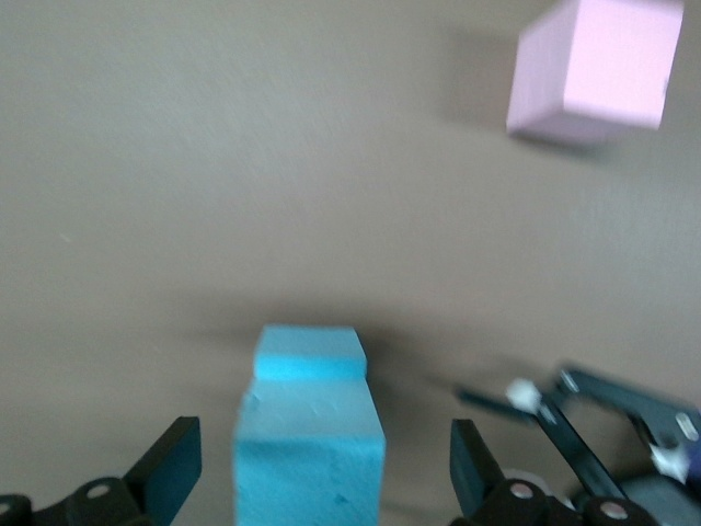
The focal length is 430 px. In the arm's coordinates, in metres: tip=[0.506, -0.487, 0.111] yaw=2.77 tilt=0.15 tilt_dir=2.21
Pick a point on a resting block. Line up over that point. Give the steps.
Resting block: pixel (310, 438)
Going straight down, the gripper lands at: (327, 428)
Error right in the image ≈ -0.007 m
Error up in the image ≈ 0.004 m
Image right, in the arm's axes = (cos(yaw), sin(yaw)) = (cos(2.77), sin(2.77)) = (-0.932, 0.363)
Image up, in the arm's axes = (-sin(yaw), cos(yaw)) = (-0.363, -0.932)
Move = error right × image right + error up × image up = -0.007 × (-0.932, 0.363) + 0.004 × (-0.363, -0.932) = (0.005, -0.006) m
New position = tip + move = (0.506, -0.487) + (0.005, -0.006) = (0.511, -0.493) m
Length of the move = √(0.005² + (-0.006)²) = 0.008 m
Lined up already (within 0.02 m)? 0.008 < 0.02, so yes
